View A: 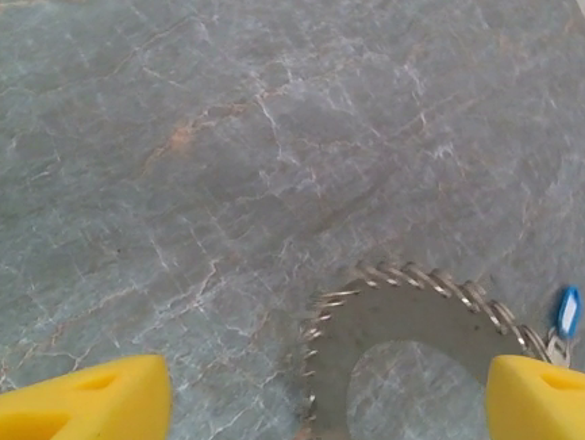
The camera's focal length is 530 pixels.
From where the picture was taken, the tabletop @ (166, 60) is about 30.8 centimeters away.
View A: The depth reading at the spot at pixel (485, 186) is 41.0 centimeters.
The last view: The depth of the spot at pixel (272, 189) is 31.3 centimeters.
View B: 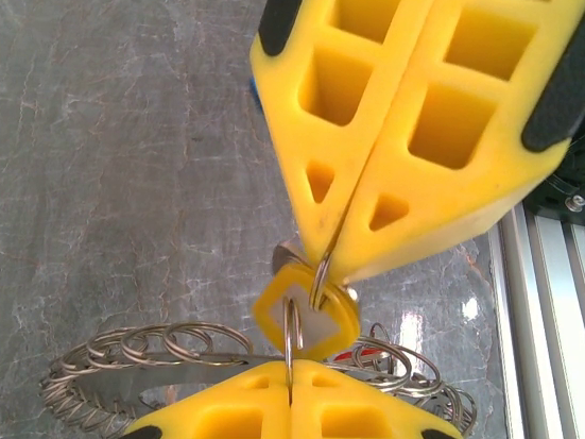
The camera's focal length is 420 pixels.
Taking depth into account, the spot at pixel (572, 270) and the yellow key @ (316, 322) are 29.9 centimeters apart.
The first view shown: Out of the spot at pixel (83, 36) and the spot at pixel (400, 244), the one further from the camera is the spot at pixel (400, 244).
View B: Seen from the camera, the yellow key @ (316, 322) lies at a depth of 8.7 centimeters.
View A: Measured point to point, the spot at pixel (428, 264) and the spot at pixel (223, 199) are 14.7 centimeters apart.
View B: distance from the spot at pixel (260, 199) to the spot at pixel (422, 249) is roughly 23.0 centimeters
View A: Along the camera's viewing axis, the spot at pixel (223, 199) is 29.5 centimeters out.
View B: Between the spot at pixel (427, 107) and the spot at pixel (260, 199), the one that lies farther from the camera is the spot at pixel (260, 199).
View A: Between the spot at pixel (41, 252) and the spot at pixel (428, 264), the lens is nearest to the spot at pixel (41, 252).
